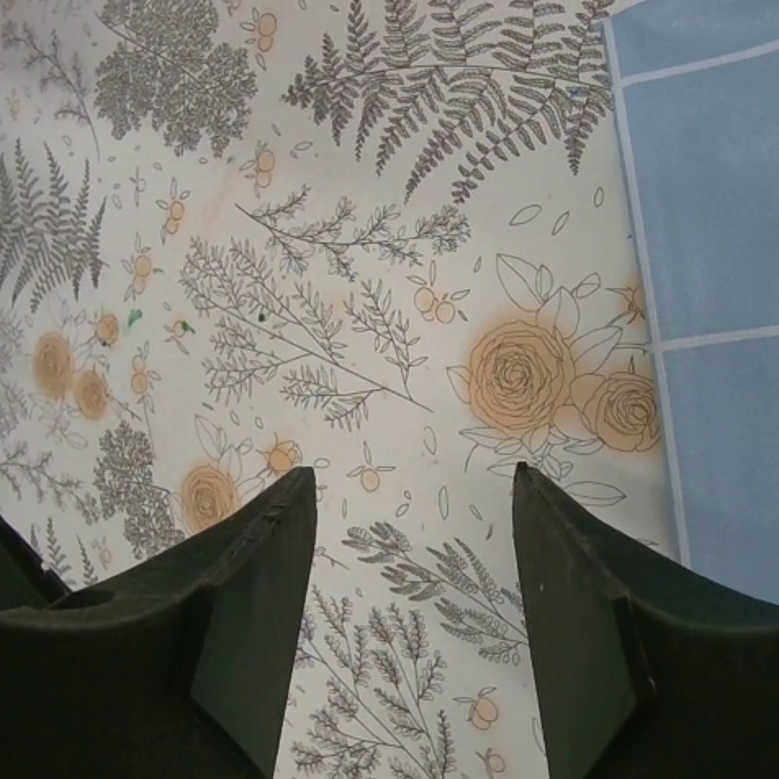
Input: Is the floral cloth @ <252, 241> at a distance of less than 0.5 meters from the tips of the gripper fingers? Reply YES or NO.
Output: YES
